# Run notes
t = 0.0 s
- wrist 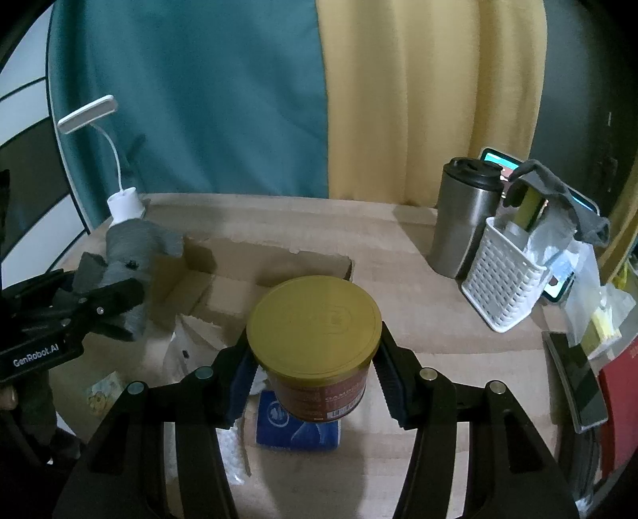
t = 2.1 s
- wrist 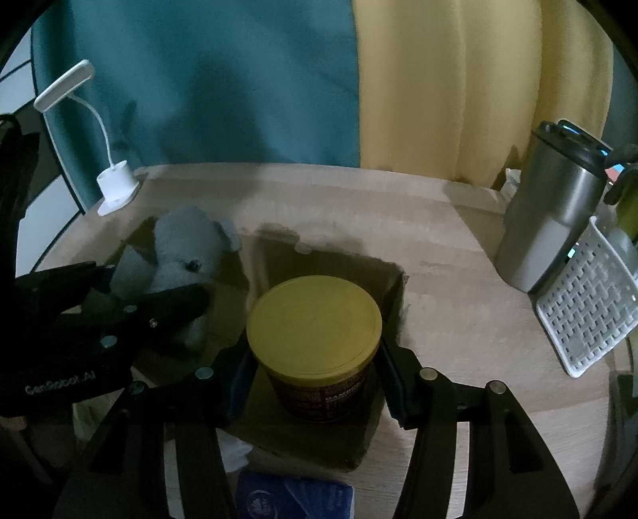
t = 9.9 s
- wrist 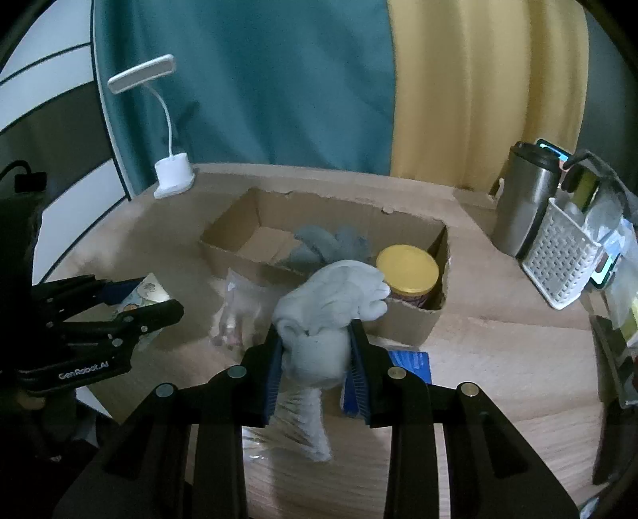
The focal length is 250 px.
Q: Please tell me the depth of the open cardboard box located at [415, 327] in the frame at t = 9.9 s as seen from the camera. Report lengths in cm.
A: I'd estimate 19.0 cm.
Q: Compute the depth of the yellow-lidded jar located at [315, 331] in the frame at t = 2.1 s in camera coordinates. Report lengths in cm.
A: Roughly 9.3 cm from the viewpoint.
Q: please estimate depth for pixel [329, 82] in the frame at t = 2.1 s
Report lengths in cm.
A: Depth: 28.7 cm.
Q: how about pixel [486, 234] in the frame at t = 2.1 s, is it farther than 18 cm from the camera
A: Yes
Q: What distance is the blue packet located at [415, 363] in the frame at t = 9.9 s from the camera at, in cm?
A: That's 18.3 cm.
